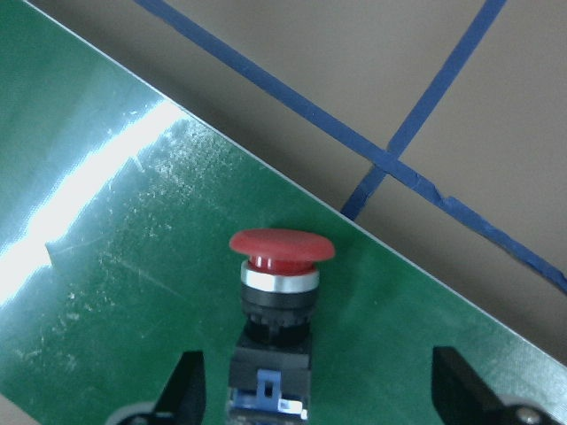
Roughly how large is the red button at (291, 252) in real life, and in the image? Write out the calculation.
Physical span ~ 4.1 cm
Opposite edges: (231, 248), (333, 256)
Span in the image = sqrt((333 - 231)**2 + (256 - 248)**2) = 102 px
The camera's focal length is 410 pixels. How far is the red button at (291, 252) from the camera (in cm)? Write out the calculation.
Distance from the camera = focal length * physical span / span in the image = 410 * 4.1 / 102 = 16.5 cm
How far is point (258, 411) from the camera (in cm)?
15.3
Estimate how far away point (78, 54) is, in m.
0.177
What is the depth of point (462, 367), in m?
0.129
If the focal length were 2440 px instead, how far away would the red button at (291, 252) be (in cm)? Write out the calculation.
Distance from the camera = focal length * physical span / span in the image = 2440 * 4.1 / 102 = 98.1 cm
